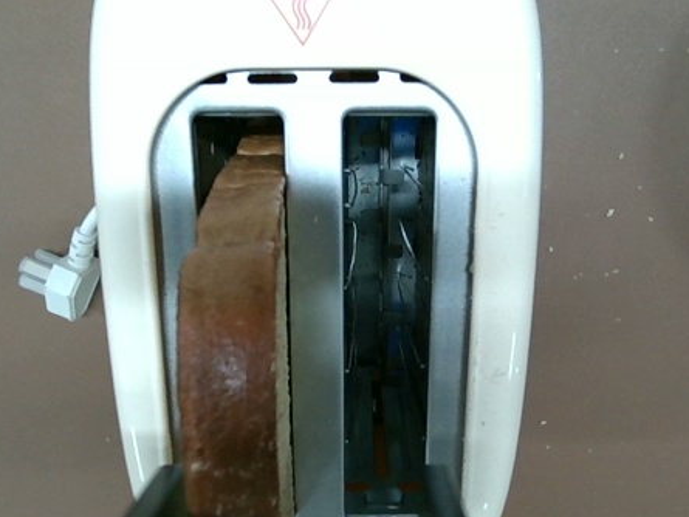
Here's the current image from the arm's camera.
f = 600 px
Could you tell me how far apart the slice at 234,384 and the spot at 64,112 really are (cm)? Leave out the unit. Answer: 25.8
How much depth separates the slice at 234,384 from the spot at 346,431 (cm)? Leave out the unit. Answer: 7.3
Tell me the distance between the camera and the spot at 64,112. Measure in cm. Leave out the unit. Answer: 31.7
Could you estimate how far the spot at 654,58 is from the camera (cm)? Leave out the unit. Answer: 30.6
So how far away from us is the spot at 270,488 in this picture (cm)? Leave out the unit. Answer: 12.2
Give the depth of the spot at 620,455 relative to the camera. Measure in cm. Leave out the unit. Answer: 35.8
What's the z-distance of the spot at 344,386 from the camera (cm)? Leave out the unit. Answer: 18.5
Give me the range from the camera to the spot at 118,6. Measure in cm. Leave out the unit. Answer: 15.5
